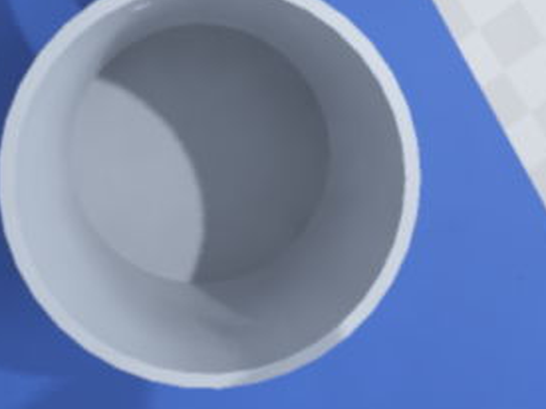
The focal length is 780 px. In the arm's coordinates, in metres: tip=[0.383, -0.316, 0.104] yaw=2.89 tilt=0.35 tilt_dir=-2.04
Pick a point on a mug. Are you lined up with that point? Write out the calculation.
Mug: at (203, 165)
Spot straight below the gripper: (233, 181)
Error right in the image ≈ -0.009 m
Error up in the image ≈ 0.005 m
Image right, in the arm's axes = (cos(yaw), sin(yaw)) = (cos(2.89), sin(2.89)) = (-0.969, 0.249)
Image up, in the arm's axes = (-sin(yaw), cos(yaw)) = (-0.249, -0.969)
Move = error right × image right + error up × image up = -0.009 × (-0.969, 0.249) + 0.005 × (-0.249, -0.969) = (0.007, -0.007) m
Goal = tip + move = (0.383, -0.316) + (0.007, -0.007) = (0.390, -0.323) m
Length of the move = √(0.007² + (-0.007)²) = 0.010 m
Lined up (within 0.02 m)? 0.010 < 0.02, so yes
